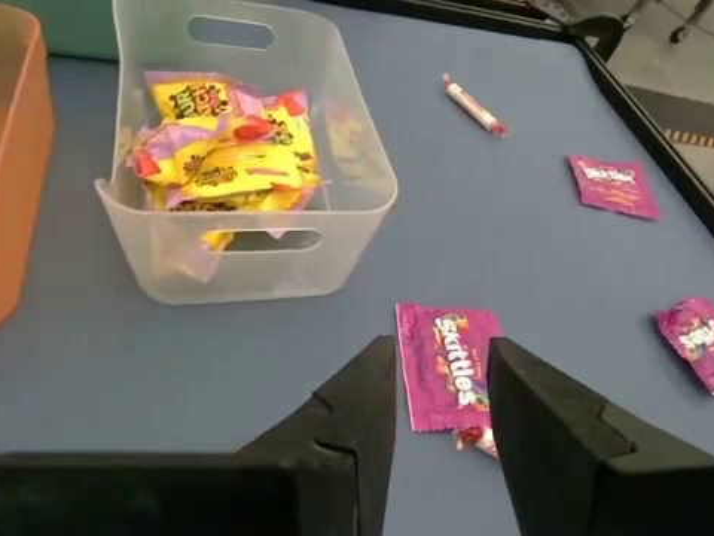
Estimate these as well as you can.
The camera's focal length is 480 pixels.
- the pink-and-white candy stick at (461, 97) from gripper fingertips: 42.0 centimeters
- the magenta square packet at (445, 334) offset from the gripper tips along pointing direction: 17.7 centimeters
